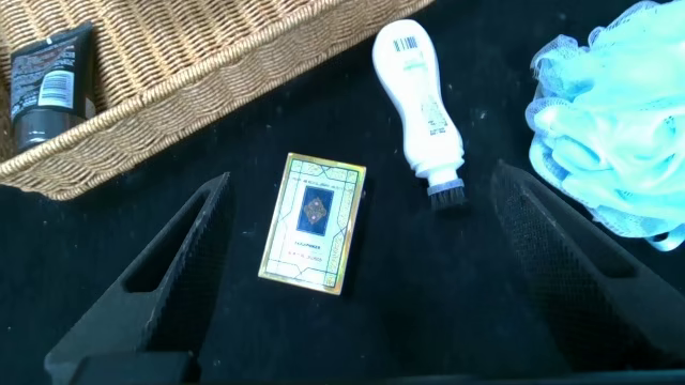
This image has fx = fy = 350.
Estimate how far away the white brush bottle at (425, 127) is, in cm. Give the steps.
True size ≈ 14.7 cm
Edges: (393, 23), (449, 206)
Size in the image = √((449 − 393)² + (206 − 23)²) = 191 px
Distance = focal length × true size / size in the image = 350 × 14.7 / 191 = 26.9 cm
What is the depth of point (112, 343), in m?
0.064
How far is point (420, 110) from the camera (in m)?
0.253
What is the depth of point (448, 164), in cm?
24.5
